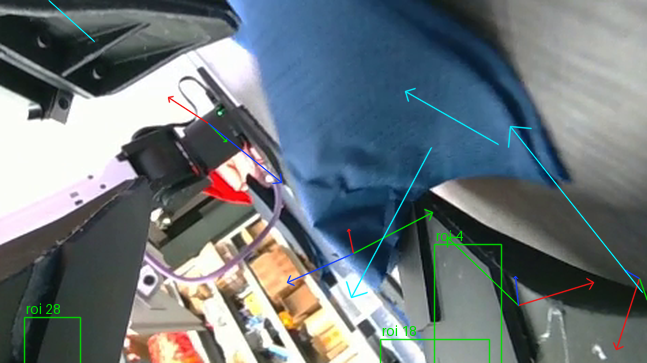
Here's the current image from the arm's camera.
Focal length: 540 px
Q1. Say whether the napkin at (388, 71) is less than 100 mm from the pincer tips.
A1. yes

